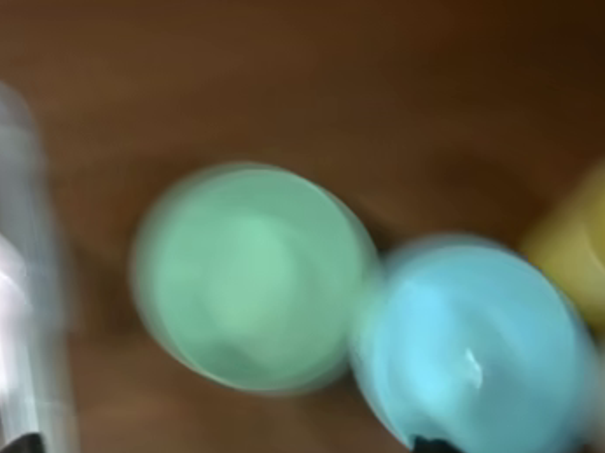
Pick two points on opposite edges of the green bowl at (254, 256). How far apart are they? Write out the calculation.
Actual size ≈ 14.0 cm
Edge pixels: (137, 240), (357, 309)
Size in the image = √((357 - 137)² + (309 - 240)²) = 231 px
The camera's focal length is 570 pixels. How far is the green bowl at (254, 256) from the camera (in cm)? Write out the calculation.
Distance = focal length · actual size / size in the image = 570 · 14.0 / 231 = 34.5 cm
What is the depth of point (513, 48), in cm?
40.3
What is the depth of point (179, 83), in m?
0.383
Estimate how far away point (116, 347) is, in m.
0.333
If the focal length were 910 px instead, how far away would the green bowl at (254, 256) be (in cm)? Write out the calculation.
Distance = focal length · actual size / size in the image = 910 · 14.0 / 231 = 55.2 cm
